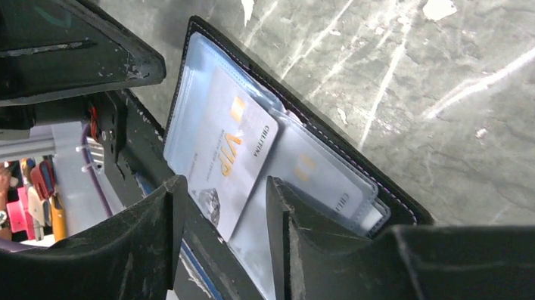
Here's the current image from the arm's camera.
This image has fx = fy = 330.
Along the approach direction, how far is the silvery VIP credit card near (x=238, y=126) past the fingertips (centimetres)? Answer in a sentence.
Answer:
The along-axis distance from the fingertips to the silvery VIP credit card near (x=238, y=126) works out to 3 cm.
